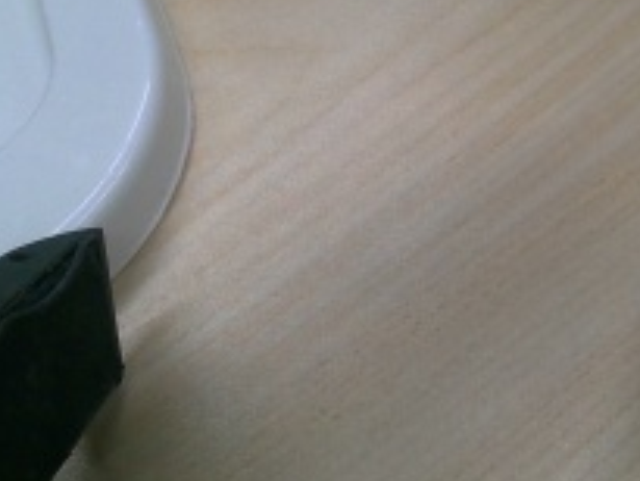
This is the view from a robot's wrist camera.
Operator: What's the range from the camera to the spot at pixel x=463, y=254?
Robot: approx. 10.6 centimetres
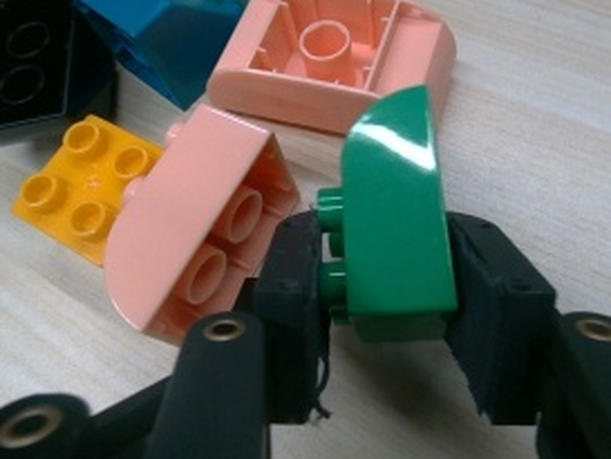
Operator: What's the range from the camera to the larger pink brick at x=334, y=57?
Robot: approx. 12.0 centimetres
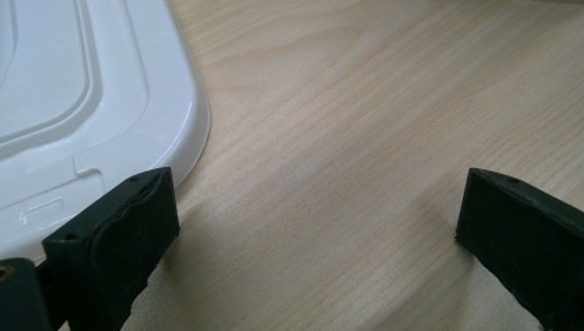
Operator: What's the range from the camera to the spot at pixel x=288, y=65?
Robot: approx. 13.1 centimetres
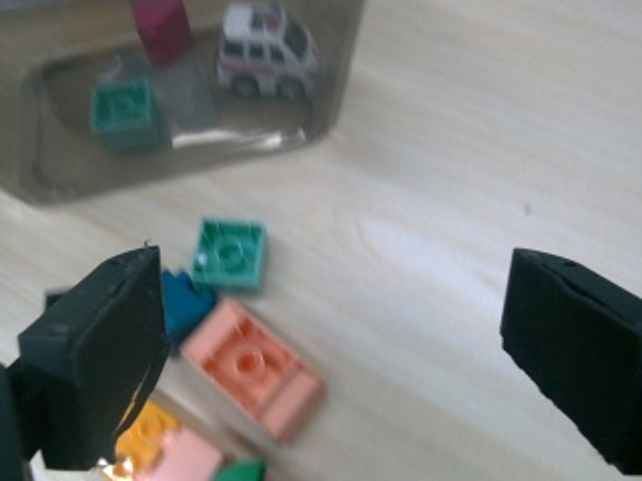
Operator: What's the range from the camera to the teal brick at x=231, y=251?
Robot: approx. 21.3 centimetres
